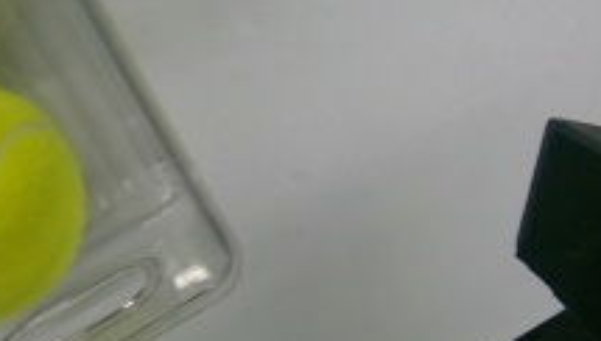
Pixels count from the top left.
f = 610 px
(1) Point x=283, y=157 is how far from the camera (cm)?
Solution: 22 centimeters.
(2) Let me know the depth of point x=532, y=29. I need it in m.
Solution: 0.24 meters.
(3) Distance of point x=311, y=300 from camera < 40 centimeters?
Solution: Yes.
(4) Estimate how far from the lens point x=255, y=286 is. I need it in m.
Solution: 0.23 meters.
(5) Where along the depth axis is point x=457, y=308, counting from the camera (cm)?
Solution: 26 centimeters.
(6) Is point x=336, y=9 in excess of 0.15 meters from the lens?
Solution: Yes.
